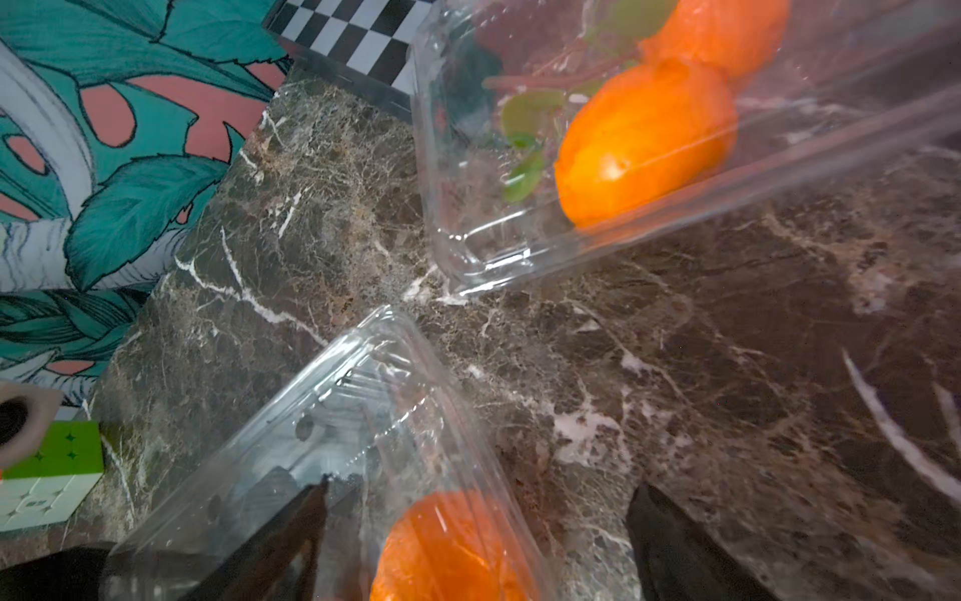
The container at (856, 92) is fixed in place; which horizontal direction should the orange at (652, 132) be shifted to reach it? right
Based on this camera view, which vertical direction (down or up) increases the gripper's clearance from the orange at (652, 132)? down
